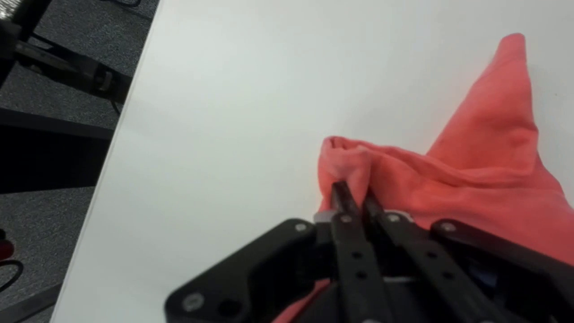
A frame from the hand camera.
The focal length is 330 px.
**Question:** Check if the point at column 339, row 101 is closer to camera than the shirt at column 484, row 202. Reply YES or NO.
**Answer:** NO

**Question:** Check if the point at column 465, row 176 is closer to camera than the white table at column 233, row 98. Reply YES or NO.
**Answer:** YES

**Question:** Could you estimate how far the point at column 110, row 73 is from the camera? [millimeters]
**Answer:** 231 mm

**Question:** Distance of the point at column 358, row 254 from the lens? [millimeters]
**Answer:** 98 mm

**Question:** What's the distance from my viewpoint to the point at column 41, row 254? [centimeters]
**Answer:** 100.2 cm

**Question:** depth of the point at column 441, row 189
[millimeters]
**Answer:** 155 mm

